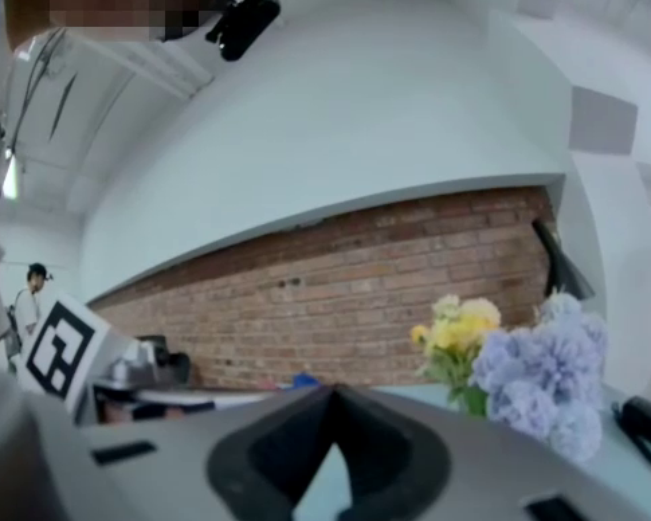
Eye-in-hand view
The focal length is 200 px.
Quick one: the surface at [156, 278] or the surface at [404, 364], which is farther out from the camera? the surface at [156, 278]
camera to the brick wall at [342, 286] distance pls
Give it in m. 0.758 m
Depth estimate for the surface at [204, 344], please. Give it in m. 0.985 m
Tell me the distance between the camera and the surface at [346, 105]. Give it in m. 0.717 m
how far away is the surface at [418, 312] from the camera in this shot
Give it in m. 0.647 m
